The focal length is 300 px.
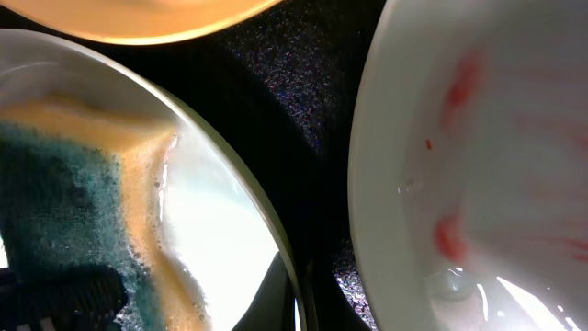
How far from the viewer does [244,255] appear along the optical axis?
0.107 m

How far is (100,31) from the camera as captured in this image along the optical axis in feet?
0.294

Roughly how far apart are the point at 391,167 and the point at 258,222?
47mm

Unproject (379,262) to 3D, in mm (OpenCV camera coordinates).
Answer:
(28, 31, 93)

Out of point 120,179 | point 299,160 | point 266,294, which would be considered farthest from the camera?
point 120,179

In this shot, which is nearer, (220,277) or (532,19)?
(532,19)

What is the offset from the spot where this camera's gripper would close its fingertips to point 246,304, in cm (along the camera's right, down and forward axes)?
(-1.7, 1.9, 1.9)

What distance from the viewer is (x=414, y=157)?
84 millimetres

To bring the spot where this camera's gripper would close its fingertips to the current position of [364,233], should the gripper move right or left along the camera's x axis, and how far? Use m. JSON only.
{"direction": "right", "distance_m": 0.023}

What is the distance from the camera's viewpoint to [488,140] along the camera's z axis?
7.7 cm

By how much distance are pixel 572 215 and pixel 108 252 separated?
0.165 meters

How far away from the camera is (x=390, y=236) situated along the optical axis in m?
0.091

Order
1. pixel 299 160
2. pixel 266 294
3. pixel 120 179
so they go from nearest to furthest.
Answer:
pixel 266 294 → pixel 299 160 → pixel 120 179

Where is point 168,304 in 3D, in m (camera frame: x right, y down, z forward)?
(-0.053, 0.060, 0.127)

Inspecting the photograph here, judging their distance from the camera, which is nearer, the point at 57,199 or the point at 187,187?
the point at 187,187

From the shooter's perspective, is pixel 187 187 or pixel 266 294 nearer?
pixel 266 294

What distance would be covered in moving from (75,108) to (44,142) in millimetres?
23

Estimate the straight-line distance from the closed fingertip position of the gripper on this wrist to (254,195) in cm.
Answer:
2.7

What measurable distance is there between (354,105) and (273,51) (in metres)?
0.028

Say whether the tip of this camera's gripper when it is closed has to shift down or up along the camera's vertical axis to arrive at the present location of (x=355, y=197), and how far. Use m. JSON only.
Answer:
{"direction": "up", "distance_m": 0.025}

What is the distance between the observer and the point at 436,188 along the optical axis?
8.4 centimetres

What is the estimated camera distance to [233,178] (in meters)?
0.100

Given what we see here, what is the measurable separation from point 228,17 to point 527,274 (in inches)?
4.24

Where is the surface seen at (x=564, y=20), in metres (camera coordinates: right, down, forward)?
(0.060, -0.032, 0.065)

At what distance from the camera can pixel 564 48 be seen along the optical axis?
6.7 cm

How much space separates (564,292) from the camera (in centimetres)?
8.0
